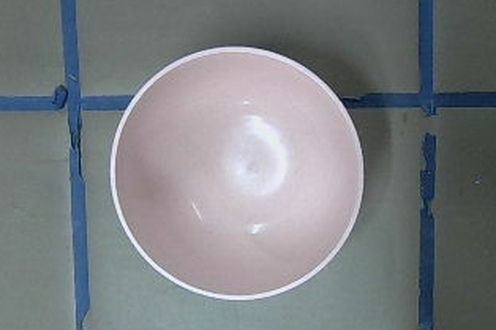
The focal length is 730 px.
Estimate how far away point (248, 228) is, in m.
0.49
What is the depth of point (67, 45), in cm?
49.2
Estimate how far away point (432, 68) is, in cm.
48.3
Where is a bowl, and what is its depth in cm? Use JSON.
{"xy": [239, 157], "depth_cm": 48.9}
